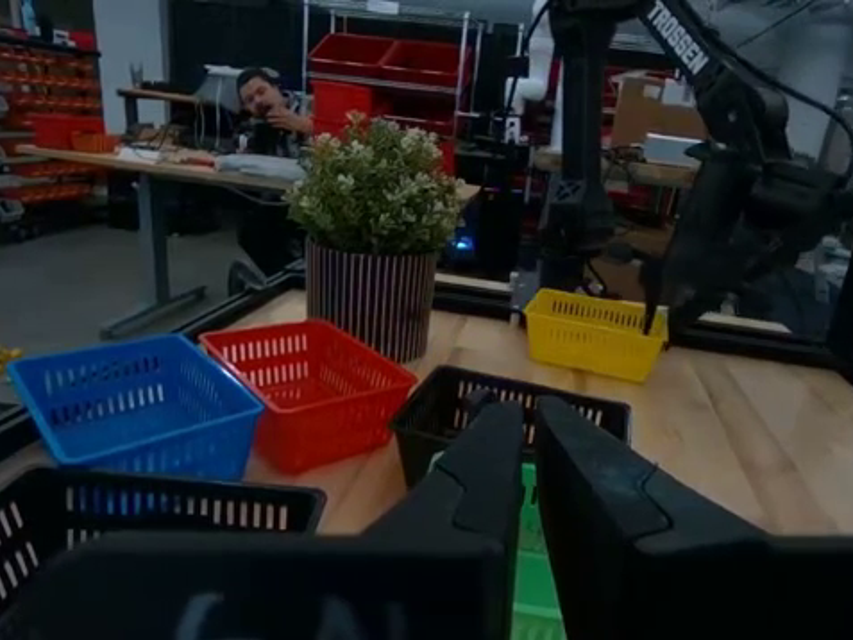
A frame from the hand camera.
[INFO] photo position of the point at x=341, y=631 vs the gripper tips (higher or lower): lower
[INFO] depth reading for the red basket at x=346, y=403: 42.2 cm
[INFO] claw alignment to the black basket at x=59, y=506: 22.8 cm to the left / 13.1 cm down
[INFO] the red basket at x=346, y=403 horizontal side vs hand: left
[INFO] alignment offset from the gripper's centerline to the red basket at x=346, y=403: 11.2 cm to the left / 14.1 cm down
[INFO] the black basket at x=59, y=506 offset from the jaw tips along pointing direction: 14.7 cm
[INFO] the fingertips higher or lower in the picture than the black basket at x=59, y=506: higher
